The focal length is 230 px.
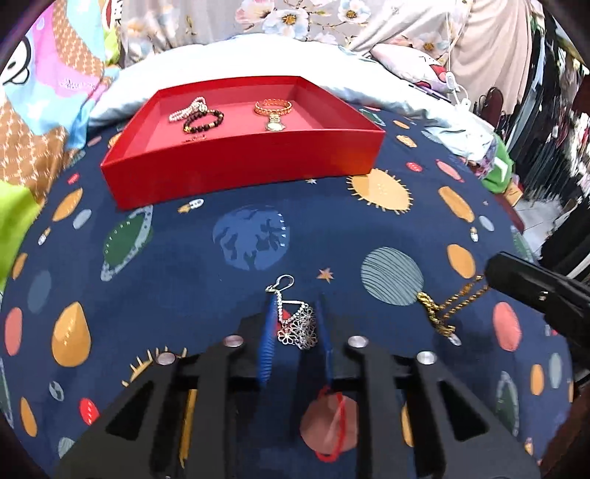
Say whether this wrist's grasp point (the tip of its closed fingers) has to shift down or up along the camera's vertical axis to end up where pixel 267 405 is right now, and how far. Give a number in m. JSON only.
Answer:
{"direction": "down", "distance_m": 0.049}

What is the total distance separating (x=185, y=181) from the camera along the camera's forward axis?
15.9 cm

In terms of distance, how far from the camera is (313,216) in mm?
173

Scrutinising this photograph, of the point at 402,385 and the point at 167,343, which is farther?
the point at 167,343

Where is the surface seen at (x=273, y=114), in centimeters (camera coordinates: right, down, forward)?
(-3.0, -17.9, 28.9)

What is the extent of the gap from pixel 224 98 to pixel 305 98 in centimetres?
13.1

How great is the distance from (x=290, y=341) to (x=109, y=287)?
0.126 meters

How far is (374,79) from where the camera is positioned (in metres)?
0.523

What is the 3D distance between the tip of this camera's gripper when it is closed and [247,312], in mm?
29

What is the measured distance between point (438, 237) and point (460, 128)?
1.776 feet

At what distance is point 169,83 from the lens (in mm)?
302

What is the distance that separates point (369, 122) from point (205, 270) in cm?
19.6

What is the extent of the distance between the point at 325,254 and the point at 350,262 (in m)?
0.019

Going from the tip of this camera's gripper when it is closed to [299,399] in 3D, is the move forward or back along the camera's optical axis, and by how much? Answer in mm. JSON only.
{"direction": "back", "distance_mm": 35}

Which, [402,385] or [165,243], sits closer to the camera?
[402,385]

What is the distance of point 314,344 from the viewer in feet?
0.378

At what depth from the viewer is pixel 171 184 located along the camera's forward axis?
155 mm

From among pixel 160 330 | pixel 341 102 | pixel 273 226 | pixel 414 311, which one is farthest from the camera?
pixel 341 102

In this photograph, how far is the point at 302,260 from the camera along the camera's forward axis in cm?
14.8

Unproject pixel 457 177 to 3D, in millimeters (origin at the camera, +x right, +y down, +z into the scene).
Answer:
(242, -92, 266)

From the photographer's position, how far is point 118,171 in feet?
0.412

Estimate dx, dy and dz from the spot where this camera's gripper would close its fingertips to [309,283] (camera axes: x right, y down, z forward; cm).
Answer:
(0.9, -0.7, 0.8)

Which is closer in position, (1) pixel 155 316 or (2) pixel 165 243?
(1) pixel 155 316

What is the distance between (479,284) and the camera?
0.150 meters

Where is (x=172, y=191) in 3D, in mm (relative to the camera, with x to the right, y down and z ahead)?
(-98, -39, 160)

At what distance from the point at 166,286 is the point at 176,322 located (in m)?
0.025

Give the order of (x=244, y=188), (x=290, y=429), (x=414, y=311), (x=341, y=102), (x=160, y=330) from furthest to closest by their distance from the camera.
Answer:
(x=341, y=102), (x=244, y=188), (x=414, y=311), (x=160, y=330), (x=290, y=429)
